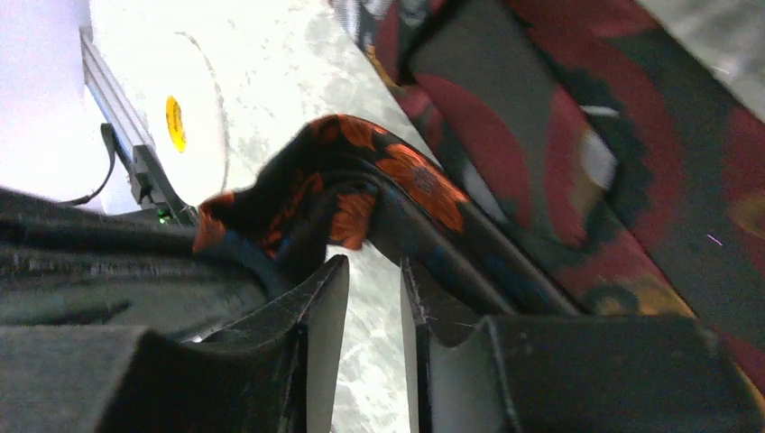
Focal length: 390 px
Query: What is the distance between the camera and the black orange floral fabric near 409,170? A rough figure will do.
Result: 137 mm.
